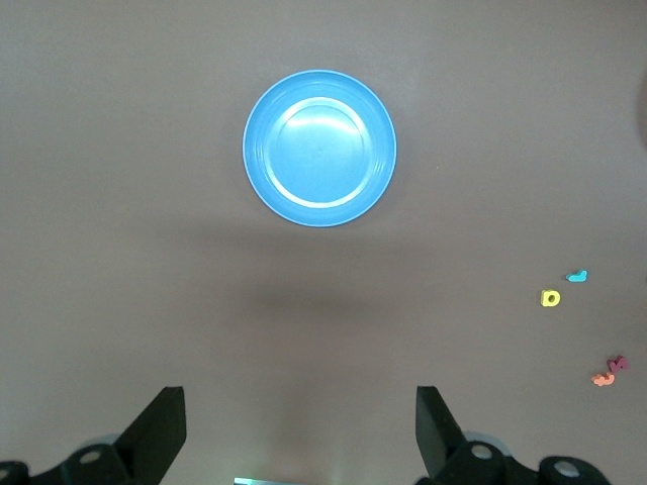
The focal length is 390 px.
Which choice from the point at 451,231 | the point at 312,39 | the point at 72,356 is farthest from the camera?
the point at 72,356

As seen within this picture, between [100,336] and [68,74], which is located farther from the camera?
[100,336]

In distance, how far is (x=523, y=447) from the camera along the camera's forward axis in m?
0.638

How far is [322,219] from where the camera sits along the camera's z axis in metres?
0.530

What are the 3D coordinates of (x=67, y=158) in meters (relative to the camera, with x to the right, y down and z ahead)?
(-0.351, -0.120, 0.525)

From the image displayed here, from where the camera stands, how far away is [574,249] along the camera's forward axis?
56.1 centimetres

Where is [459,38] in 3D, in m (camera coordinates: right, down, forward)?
(0.169, -0.265, 0.495)

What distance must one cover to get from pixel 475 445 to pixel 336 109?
0.466 meters

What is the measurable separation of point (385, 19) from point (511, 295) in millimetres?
418

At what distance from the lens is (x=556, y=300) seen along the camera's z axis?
577 millimetres

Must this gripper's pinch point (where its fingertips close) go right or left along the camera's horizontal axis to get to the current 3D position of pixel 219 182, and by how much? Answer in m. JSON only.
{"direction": "left", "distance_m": 0.135}

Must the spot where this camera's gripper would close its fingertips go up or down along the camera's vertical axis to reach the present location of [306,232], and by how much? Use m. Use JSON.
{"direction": "up", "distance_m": 0.082}

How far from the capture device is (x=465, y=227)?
21.72 inches

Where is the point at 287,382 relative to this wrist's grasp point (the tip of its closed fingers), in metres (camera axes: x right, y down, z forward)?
(-0.050, 0.148, 0.442)

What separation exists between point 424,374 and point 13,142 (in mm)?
667

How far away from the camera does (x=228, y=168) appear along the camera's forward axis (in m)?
0.530

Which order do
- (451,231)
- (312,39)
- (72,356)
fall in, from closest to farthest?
(312,39) → (451,231) → (72,356)

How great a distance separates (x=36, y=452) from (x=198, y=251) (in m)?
0.444

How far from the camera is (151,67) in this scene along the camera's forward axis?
50.0cm

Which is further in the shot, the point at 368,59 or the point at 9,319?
the point at 9,319

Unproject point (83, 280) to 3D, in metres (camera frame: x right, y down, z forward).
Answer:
(-0.354, 0.049, 0.566)

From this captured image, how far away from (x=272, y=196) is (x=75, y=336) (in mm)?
374

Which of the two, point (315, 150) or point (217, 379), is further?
point (217, 379)

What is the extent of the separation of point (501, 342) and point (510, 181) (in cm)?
24.2

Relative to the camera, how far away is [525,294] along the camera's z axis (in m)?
0.576

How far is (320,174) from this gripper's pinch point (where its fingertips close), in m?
0.399

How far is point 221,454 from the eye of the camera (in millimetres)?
637
